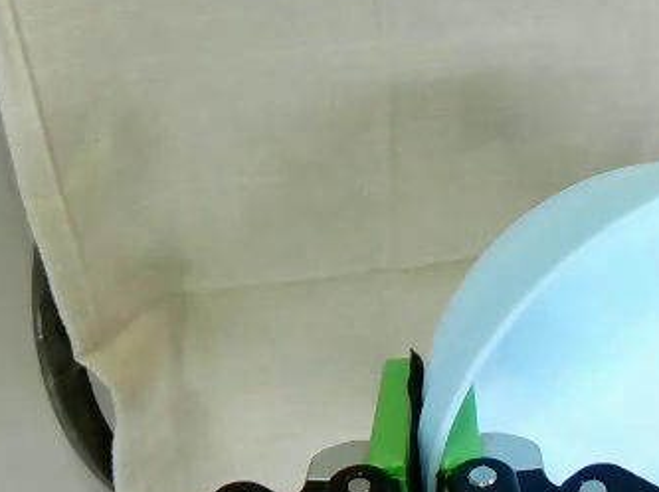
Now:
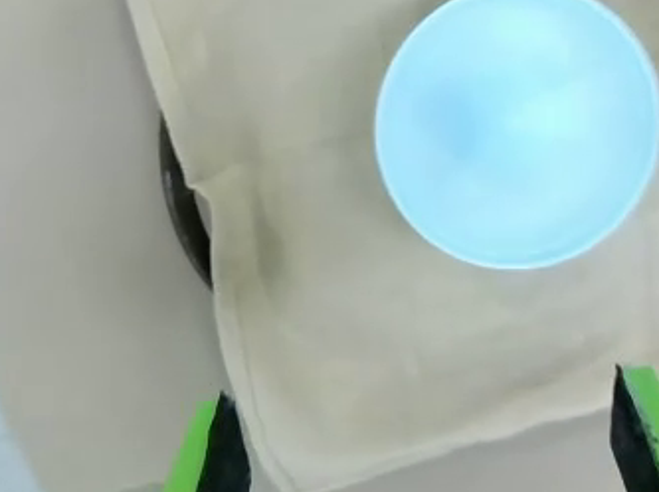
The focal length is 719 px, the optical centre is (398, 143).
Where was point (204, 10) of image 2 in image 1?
[114, 78]
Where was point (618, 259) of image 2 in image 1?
hidden
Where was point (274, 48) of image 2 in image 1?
[220, 145]
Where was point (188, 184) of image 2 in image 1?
[78, 358]
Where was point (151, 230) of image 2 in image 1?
[19, 379]
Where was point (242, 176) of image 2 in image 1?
[157, 328]
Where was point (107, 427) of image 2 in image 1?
out of view
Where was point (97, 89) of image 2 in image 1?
out of view
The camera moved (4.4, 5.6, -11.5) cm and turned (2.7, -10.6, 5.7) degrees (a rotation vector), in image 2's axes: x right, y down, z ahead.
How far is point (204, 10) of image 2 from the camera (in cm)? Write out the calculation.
Match in image 1: (114, 78)
Lens distortion: too large to triangulate
Depth ~ 30.4 cm
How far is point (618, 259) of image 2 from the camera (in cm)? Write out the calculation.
Match in image 1: hidden, so can't triangulate
Depth ~ 34.4 cm
